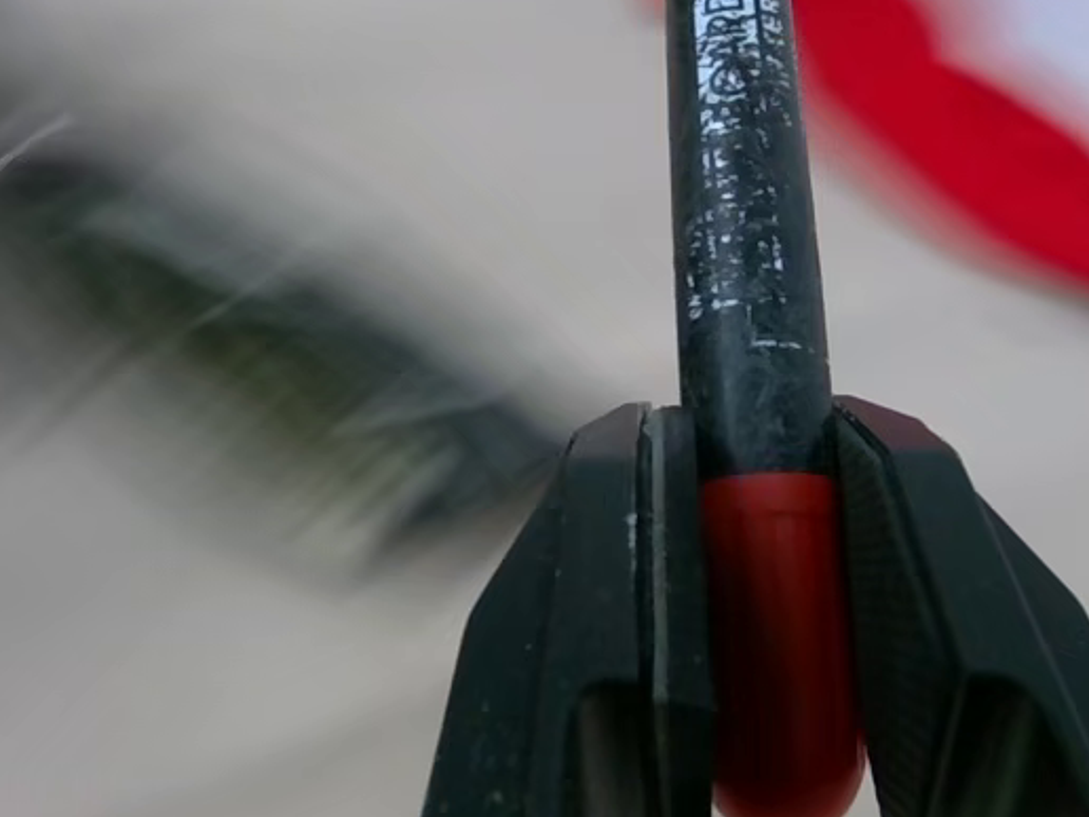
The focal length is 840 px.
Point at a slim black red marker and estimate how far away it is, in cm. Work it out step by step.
Position in the image: (748, 275)
Endpoints: (681, 365), (826, 352)
Size in pixels = sqrt((826 - 681)^2 + (365 - 352)^2) = 146 px
Physical size: about 1.6 cm
Distance from the camera = focal length * physical size / size in pixels = 840 * 1.6 / 146 = 9.2 cm
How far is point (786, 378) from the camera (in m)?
0.09
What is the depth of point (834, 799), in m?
0.07
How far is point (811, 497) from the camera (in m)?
0.08
